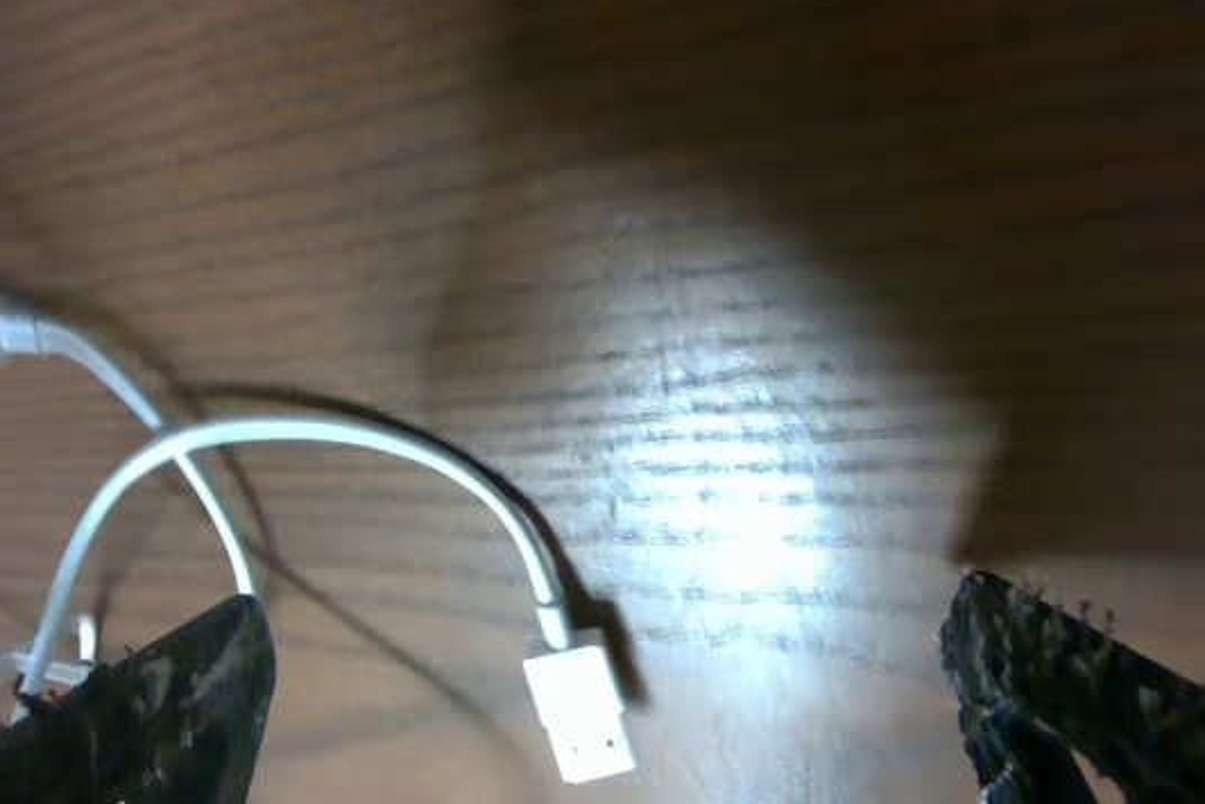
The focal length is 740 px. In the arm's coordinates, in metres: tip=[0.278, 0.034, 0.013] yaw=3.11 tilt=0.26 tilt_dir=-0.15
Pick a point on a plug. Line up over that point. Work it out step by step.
Plug: at (567, 676)
Going straight down, the gripper lands at: (631, 549)
Gap right in the picture ≈ -0.010 m
Gap up in the picture ≈ -0.026 m
Picture right, in the arm's axes = (cos(yaw), sin(yaw)) = (cos(3.11), sin(3.11)) = (-1.000, 0.032)
Picture up, in the arm's axes = (-sin(yaw), cos(yaw)) = (-0.032, -1.000)
Move = gap right * picture right + gap up * picture up = -0.010 * (-1.000, 0.032) + (-0.026) * (-0.032, -1.000) = (0.011, 0.026) m
Target = tip + move = (0.278, 0.034) + (0.011, 0.026) = (0.289, 0.060) m
Distance to move = sqrt(0.011^2 + 0.026^2) = 0.028 m
Lined up before the move (within 0.02 m)? 0.028 >= 0.02, so no
